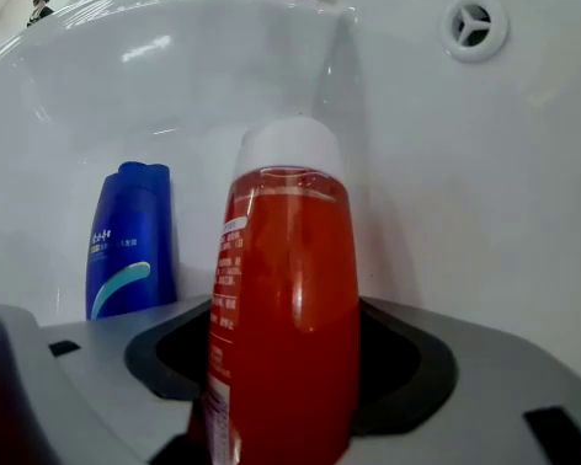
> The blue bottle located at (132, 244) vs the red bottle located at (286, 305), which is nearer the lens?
the red bottle
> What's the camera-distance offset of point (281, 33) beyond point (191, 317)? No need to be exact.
22 mm
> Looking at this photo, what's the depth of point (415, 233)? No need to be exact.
73 mm
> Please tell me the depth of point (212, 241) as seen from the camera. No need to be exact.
123 mm
